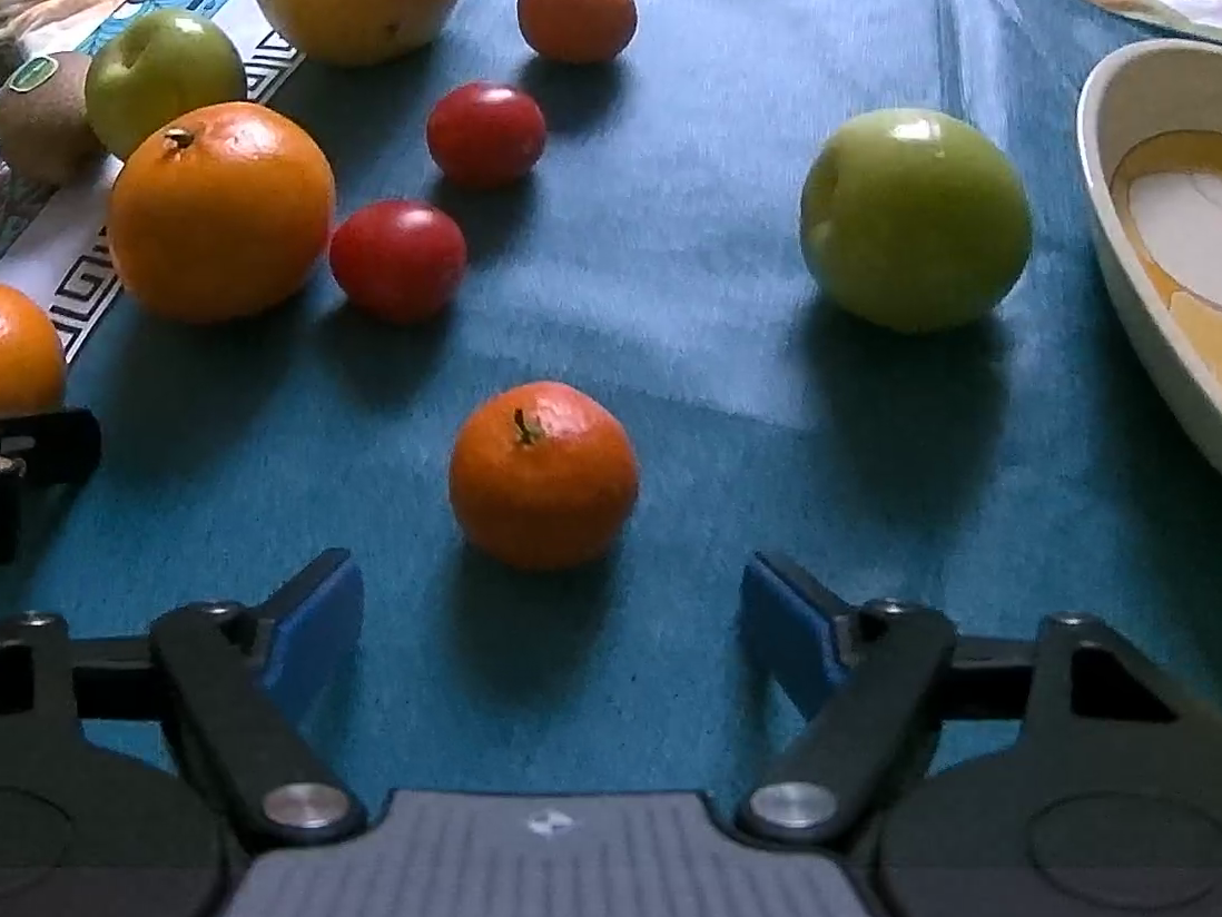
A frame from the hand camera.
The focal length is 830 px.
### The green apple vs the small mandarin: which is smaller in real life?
The small mandarin

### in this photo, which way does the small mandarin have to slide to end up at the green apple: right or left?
Right

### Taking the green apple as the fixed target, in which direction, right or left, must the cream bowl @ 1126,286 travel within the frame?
Left

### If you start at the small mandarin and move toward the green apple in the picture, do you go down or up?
Up

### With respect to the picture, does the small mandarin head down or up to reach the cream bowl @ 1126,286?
Up

